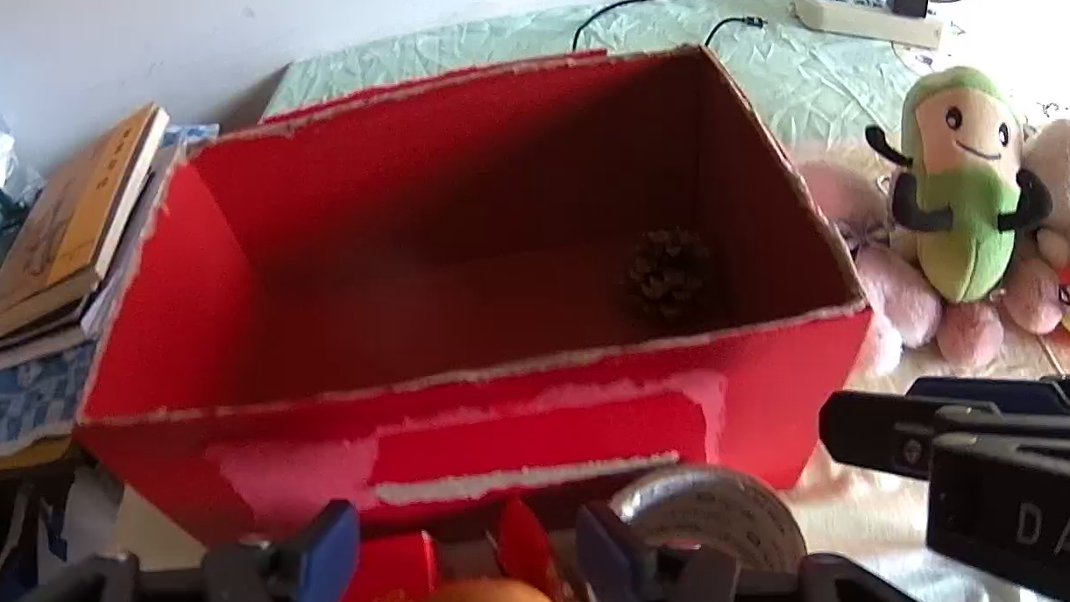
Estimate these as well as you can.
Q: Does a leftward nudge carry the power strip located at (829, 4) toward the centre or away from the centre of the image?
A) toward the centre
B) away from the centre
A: A
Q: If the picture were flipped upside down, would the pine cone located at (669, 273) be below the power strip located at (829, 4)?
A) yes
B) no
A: B
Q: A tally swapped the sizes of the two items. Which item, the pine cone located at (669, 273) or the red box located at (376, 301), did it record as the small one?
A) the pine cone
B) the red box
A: B
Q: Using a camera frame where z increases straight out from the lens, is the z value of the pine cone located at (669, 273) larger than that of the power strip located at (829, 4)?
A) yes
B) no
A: B
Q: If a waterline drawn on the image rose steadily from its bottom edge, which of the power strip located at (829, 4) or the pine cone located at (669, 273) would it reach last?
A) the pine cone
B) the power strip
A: B
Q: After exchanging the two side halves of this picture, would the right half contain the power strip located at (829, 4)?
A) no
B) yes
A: A
